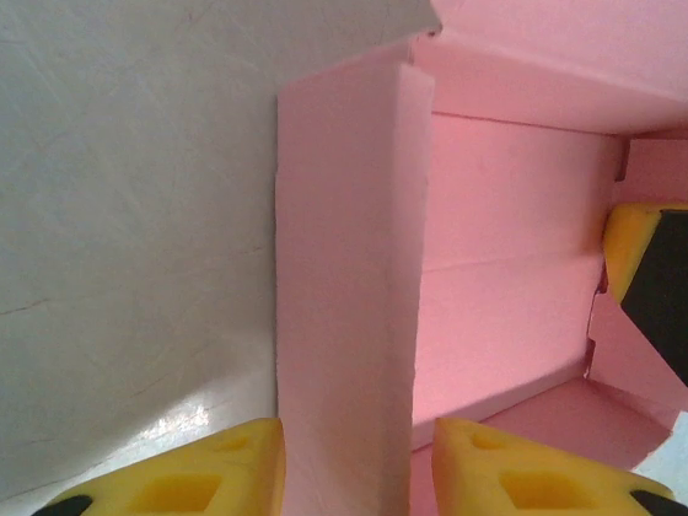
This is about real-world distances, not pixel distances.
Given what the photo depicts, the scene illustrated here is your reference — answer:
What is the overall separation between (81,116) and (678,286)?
0.535ft

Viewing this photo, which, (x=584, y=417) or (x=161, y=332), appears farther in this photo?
(x=584, y=417)

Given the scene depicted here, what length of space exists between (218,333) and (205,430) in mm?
22

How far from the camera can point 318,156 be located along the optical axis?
0.085 meters

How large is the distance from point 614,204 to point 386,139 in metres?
0.152

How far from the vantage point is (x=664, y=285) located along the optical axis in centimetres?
14.9

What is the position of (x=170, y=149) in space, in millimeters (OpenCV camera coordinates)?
(-32, -20, 90)

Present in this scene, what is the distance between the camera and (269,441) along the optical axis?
80 millimetres

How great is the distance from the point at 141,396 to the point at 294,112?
0.063 meters

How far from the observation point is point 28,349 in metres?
0.083

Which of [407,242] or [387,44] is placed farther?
[387,44]

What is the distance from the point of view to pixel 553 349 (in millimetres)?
182

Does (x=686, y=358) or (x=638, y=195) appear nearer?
(x=686, y=358)

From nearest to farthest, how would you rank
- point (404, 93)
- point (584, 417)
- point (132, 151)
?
point (404, 93), point (132, 151), point (584, 417)

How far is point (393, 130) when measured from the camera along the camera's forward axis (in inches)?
2.64

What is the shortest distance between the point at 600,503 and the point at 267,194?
0.258 feet

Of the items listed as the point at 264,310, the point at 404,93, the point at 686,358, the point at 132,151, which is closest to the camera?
the point at 404,93

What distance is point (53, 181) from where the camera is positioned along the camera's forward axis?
8.0 centimetres

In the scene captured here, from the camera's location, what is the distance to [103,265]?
87 mm

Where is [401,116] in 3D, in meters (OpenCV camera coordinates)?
(0.008, -0.020, 0.066)

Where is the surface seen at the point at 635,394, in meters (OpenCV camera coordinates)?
(0.115, 0.054, 0.185)

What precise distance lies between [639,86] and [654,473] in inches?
11.10

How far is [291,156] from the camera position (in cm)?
9.4
